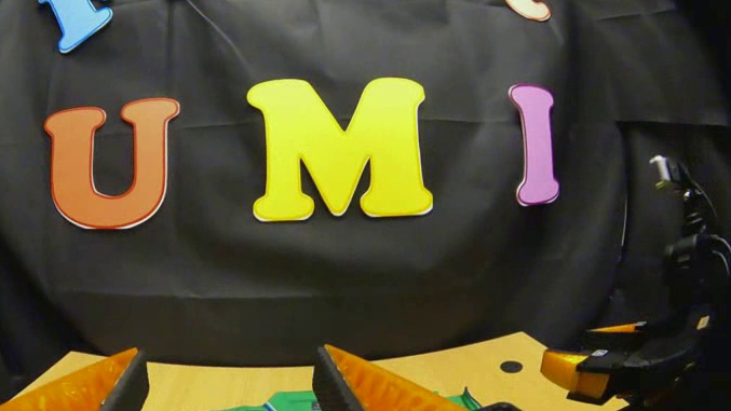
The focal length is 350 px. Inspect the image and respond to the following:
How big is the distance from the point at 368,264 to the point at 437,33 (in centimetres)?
59.2

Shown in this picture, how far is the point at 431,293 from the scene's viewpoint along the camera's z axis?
692 millimetres

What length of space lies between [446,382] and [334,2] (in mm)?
900

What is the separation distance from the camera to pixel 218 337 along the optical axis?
1.944 ft

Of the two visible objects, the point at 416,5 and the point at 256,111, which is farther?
the point at 416,5

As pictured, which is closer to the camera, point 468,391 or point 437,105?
point 468,391

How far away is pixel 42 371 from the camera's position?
18.06 inches

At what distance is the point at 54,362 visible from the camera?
47.9cm

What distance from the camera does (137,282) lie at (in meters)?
0.541

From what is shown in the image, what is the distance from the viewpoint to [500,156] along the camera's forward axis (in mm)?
689

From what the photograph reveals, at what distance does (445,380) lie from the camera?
1.933 ft

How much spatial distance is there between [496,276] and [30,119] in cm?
111.9

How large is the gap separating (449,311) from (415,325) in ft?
0.276

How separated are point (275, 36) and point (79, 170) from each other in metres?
0.514

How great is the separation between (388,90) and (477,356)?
2.147 ft

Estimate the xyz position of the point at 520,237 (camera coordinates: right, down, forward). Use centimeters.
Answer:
(35.9, 7.5, 71.9)

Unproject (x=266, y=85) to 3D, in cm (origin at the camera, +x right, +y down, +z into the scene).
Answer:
(-17.4, -26.0, 60.0)

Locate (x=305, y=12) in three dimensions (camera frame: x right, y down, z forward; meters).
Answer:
(-0.089, -0.466, 0.625)

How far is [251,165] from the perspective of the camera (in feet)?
1.972

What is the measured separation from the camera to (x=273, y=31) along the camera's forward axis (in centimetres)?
60.4
